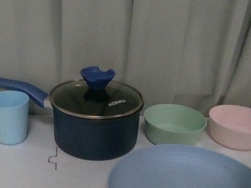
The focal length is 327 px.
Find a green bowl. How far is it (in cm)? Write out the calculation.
Location: (175, 122)
Edges: (145, 124), (205, 125)
Apparent size = sqrt((205 - 145)^2 + (125 - 124)^2) = 60 px
Real size ≈ 11.2 cm
Distance from the camera = focal length * real size / apparent size = 327 * 11.2 / 60 = 61.0 cm
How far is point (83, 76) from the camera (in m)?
0.556
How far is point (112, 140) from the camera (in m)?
0.553
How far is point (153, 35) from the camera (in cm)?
59.5
